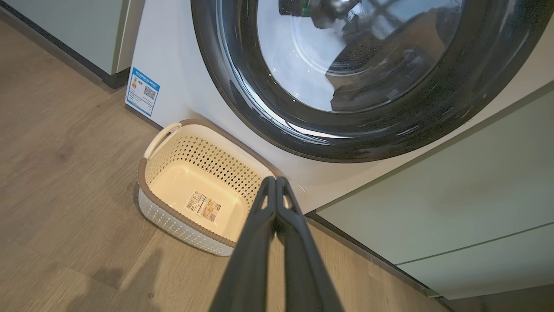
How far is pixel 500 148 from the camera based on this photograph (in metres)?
0.378

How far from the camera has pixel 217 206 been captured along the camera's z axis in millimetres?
545

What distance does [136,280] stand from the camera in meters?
0.382

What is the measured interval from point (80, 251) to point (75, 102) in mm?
357

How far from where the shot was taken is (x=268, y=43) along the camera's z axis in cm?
36.9

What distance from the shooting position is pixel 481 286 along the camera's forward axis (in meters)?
0.716

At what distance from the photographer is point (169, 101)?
19.35 inches

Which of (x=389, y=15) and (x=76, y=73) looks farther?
(x=76, y=73)

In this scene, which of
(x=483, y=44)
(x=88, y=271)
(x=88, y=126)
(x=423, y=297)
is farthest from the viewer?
(x=423, y=297)

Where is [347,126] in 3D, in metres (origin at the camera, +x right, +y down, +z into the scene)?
(0.134, -0.045, 0.396)

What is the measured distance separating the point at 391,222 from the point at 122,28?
805 millimetres

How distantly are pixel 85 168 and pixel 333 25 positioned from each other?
1.820 ft

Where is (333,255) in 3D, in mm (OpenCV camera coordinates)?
(195, 356, 717)

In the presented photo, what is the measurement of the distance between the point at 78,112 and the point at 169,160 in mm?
246

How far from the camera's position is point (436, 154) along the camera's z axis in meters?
0.419

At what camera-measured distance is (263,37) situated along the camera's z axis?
1.198 feet

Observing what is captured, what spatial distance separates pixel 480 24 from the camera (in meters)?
0.254

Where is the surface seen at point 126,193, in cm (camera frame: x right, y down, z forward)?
(-32.3, 9.3, 44.8)

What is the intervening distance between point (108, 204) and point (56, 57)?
43.9cm

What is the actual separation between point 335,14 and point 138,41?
14.68 inches

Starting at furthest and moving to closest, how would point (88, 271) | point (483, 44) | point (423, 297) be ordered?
point (423, 297) → point (88, 271) → point (483, 44)

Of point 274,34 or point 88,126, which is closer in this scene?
point 274,34

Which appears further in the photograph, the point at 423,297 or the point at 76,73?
the point at 423,297
